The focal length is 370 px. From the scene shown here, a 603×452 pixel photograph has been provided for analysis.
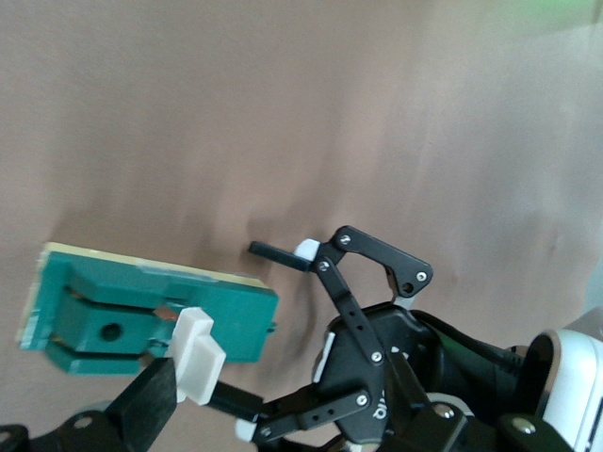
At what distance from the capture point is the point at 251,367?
0.830 ft

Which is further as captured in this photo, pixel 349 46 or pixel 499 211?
pixel 499 211

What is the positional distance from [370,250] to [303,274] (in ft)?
0.251

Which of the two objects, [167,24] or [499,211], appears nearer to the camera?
[167,24]

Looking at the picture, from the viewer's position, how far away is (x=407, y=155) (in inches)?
11.41

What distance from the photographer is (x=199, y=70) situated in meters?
0.193

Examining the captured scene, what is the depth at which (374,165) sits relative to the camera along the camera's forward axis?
0.898 feet

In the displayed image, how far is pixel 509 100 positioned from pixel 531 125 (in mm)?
54

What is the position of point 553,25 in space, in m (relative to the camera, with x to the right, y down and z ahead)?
(0.249, -0.201, 0.361)

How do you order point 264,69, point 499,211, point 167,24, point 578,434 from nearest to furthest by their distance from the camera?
point 578,434 → point 167,24 → point 264,69 → point 499,211

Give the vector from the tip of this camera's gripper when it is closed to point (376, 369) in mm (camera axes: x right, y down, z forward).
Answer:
(49, 15, 27)

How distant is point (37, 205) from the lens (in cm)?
16.8

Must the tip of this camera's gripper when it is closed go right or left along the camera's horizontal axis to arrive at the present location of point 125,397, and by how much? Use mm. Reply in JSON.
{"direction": "left", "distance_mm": 47}

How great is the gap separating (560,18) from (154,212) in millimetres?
428

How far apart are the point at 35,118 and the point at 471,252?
36.3cm

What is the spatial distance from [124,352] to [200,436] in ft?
0.383

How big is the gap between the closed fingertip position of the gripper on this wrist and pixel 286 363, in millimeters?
113

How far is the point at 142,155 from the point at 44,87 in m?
0.049

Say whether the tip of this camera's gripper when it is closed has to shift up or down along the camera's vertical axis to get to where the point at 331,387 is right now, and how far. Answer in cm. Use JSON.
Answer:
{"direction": "down", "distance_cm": 2.5}

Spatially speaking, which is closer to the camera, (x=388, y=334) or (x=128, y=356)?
(x=128, y=356)

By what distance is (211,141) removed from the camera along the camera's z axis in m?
0.205

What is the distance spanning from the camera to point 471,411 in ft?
0.577

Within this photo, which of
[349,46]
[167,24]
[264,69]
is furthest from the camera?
[349,46]

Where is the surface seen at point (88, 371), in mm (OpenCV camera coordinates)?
(-92, 61, 154)

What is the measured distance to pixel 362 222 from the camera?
11.00 inches

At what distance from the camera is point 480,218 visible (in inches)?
14.33

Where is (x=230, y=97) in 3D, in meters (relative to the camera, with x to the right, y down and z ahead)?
(-0.041, -0.073, 0.205)
